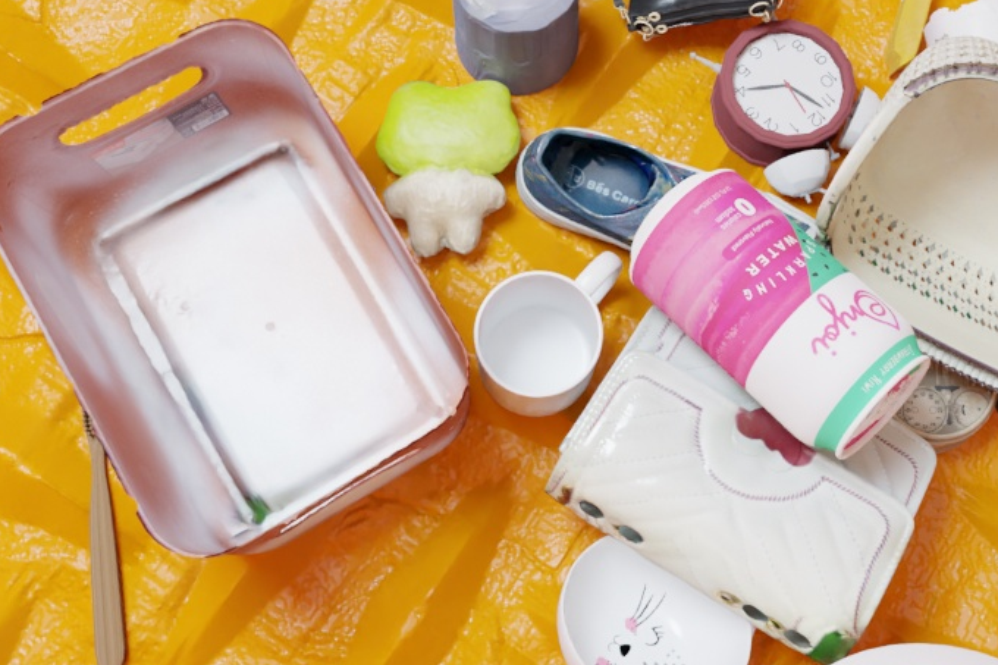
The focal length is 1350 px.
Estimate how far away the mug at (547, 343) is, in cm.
82.0
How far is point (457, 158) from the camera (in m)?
0.842
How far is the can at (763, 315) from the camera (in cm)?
75.5
